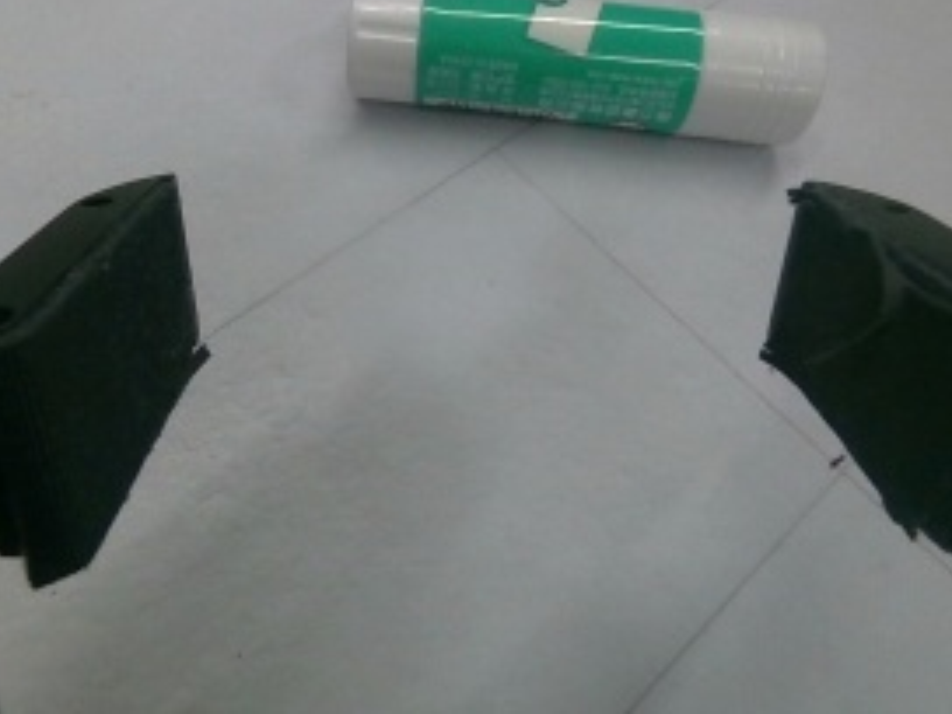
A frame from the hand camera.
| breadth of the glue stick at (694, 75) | 2.3 cm |
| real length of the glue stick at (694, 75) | 9.4 cm |
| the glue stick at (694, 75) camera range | 14.9 cm |
